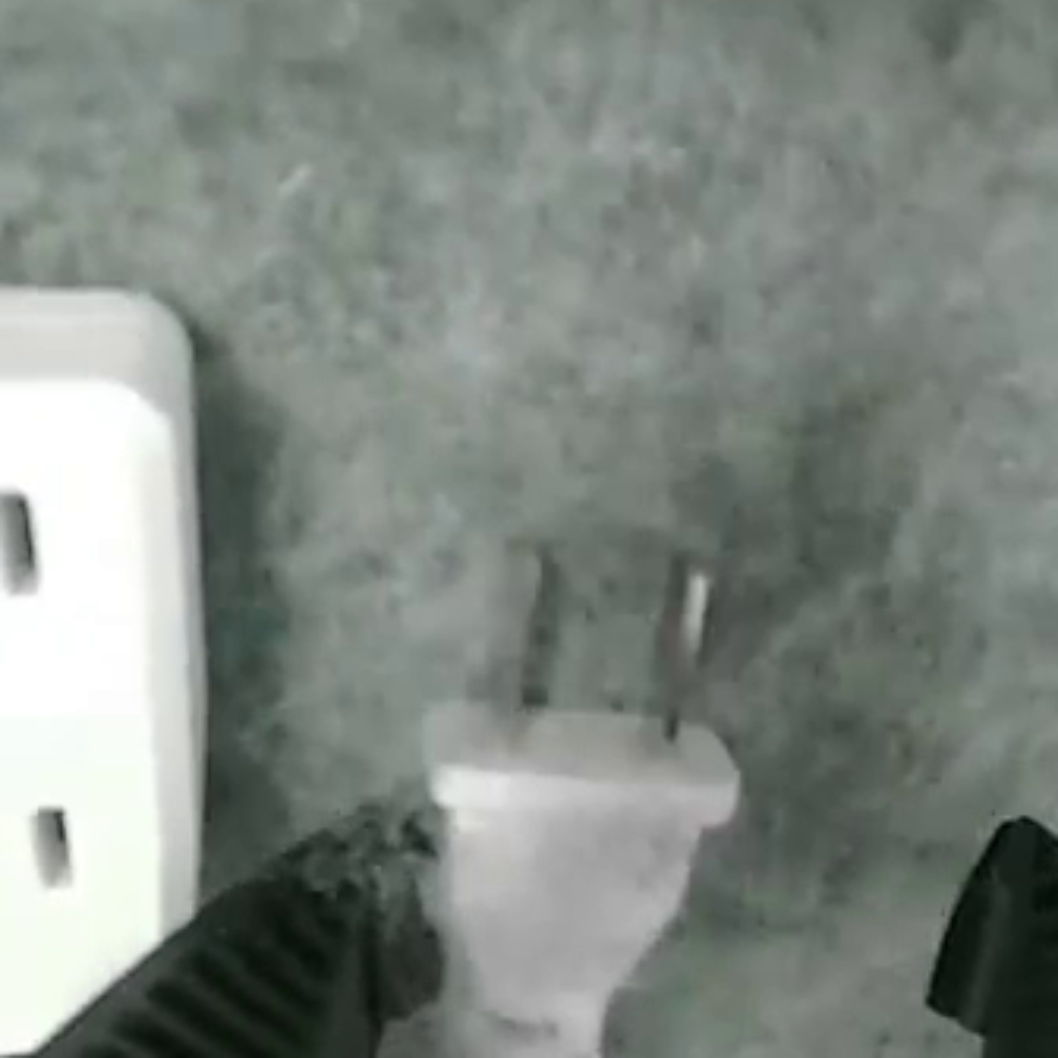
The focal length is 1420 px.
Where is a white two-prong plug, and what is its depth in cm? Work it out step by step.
Pixel: (580, 817)
Edges: (437, 873), (692, 862)
Size in the image = √((692 - 437)² + (873 - 862)²) = 255 px
Actual size ≈ 2.0 cm
Depth = focal length × actual size / size in the image = 1420 × 2.0 / 255 = 11.1 cm
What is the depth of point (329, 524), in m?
0.107
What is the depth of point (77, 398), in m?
0.085
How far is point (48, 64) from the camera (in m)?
0.092
